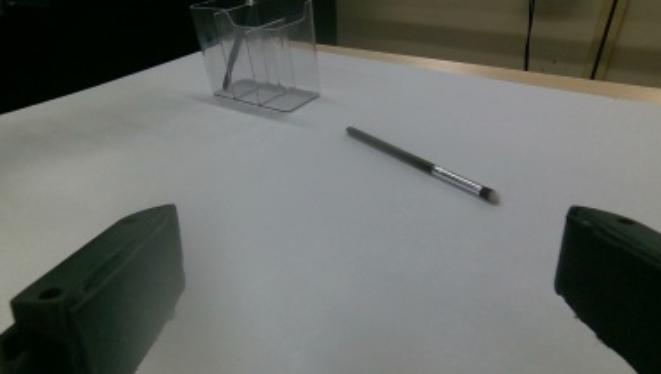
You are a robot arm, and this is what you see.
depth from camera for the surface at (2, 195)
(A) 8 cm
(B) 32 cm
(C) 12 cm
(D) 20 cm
B

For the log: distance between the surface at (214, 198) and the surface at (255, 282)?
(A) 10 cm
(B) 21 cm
A

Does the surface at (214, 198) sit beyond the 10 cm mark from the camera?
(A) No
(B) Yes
B

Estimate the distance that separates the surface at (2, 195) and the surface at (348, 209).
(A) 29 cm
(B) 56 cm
A

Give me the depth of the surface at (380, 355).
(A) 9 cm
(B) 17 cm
B

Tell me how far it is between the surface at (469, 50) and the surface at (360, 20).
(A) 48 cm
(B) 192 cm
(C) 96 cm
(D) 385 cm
A

